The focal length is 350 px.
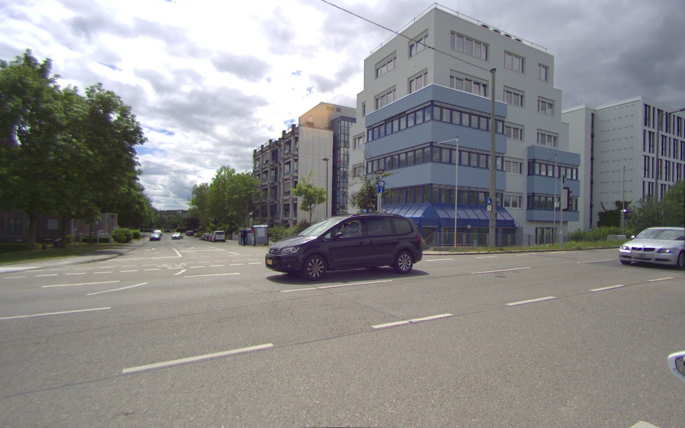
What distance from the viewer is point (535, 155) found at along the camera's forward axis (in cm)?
3933

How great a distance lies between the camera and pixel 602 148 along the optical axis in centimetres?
5360

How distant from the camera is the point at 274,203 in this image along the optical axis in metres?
69.8

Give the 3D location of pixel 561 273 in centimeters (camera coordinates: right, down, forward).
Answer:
(620, 157, 1005)

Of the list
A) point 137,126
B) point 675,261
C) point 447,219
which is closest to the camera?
point 675,261

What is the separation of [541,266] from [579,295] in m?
5.05

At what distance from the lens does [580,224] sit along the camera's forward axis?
53.7m

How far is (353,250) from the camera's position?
31.7 ft

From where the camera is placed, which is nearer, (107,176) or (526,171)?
(107,176)

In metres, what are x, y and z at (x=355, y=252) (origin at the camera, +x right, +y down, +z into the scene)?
(0.28, 0.95, 9.72)

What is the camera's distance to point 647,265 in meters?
12.1

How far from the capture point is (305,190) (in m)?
35.3

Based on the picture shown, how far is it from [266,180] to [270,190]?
7.61ft

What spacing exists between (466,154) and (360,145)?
1422cm

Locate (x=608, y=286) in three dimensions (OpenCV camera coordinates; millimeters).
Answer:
(5994, 1537, 8002)

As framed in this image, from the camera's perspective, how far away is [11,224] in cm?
3849

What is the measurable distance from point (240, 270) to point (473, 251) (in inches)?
490

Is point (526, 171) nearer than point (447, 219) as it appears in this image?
No

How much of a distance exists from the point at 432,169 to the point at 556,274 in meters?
22.8

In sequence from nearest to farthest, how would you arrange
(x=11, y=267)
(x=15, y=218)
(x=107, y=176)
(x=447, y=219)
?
(x=11, y=267) < (x=107, y=176) < (x=447, y=219) < (x=15, y=218)

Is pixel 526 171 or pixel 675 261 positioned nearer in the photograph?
pixel 675 261

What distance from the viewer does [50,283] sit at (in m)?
8.27

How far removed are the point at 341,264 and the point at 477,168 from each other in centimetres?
2919
